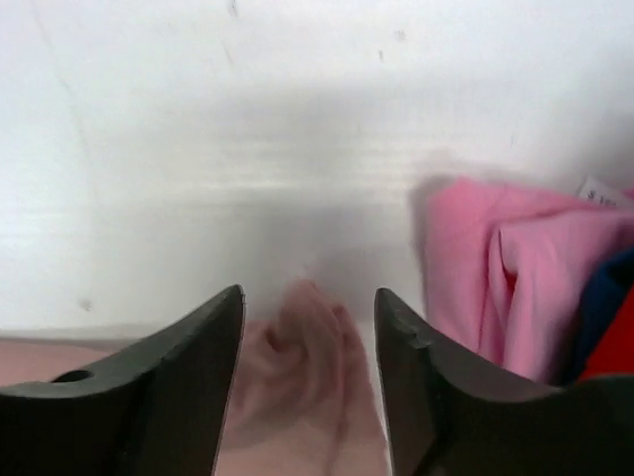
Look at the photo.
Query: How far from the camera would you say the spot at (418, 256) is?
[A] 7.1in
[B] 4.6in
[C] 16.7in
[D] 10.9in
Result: [A] 7.1in
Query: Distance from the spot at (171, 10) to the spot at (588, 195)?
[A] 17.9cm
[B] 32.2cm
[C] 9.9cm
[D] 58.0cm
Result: [A] 17.9cm
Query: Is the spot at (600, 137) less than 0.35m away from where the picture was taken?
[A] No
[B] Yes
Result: [B] Yes
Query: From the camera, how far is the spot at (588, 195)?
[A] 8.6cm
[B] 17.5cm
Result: [B] 17.5cm
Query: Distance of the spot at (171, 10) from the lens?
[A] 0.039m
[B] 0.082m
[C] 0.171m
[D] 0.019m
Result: [C] 0.171m
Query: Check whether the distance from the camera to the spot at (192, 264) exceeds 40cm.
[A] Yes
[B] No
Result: [B] No
